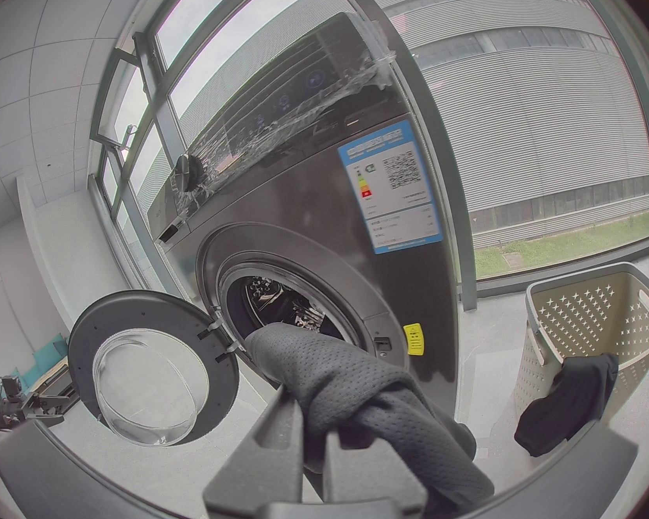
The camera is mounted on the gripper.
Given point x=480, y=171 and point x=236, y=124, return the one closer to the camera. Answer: point x=236, y=124
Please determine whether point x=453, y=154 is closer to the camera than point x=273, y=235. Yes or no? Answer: no
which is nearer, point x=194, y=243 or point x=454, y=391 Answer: point x=454, y=391
